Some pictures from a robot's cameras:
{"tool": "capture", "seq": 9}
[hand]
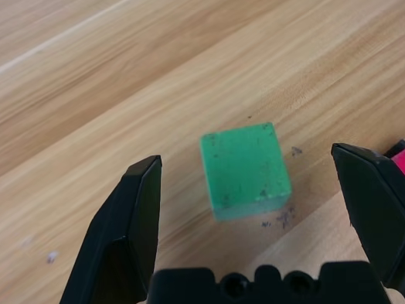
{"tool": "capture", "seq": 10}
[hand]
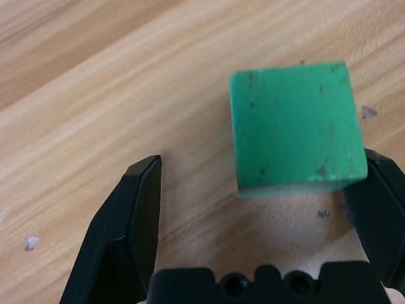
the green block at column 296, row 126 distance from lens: 10 centimeters
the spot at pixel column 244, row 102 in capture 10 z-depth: 10 centimeters
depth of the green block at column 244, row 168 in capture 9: 15 centimeters
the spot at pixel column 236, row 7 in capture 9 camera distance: 24 centimeters
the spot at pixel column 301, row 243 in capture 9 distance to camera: 17 centimeters
